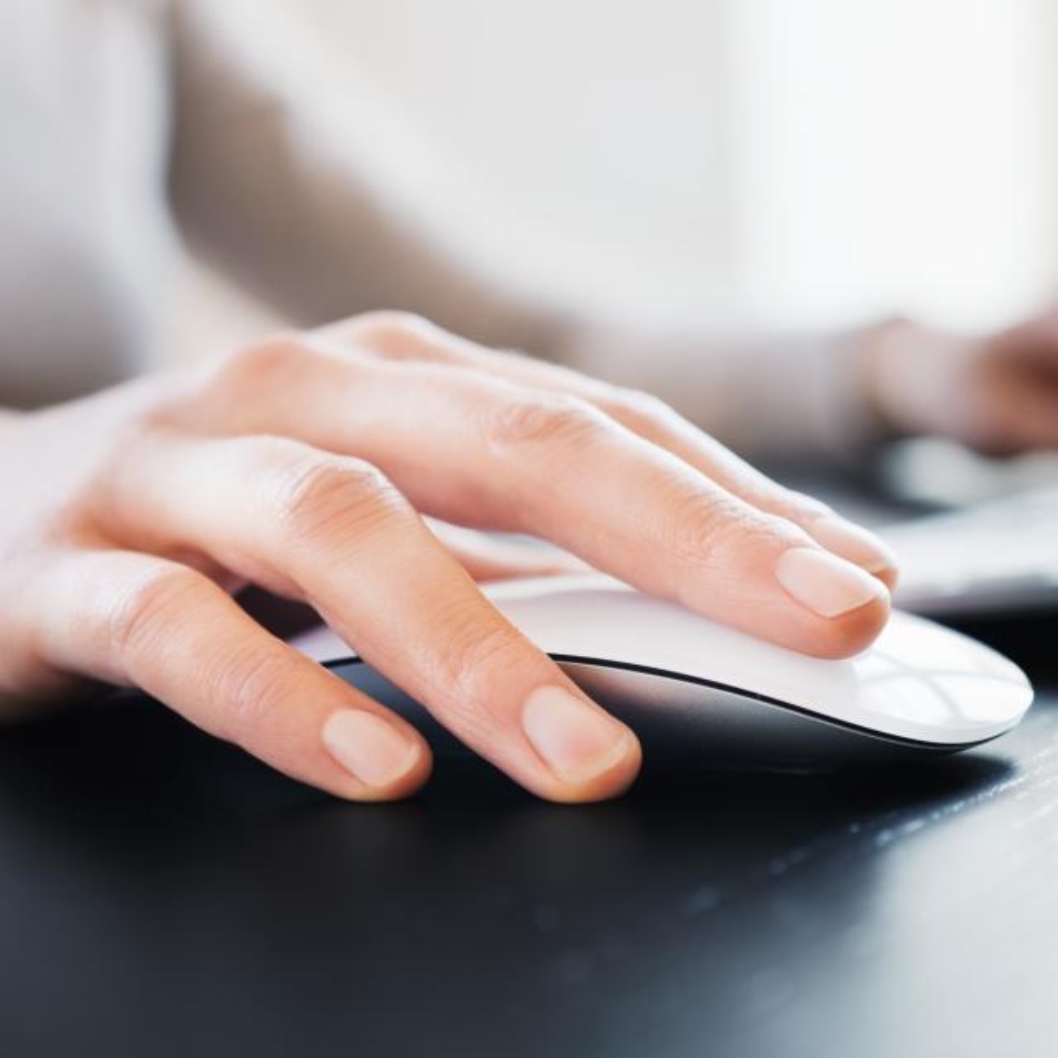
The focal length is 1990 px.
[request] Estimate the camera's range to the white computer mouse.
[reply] approx. 26.2 cm
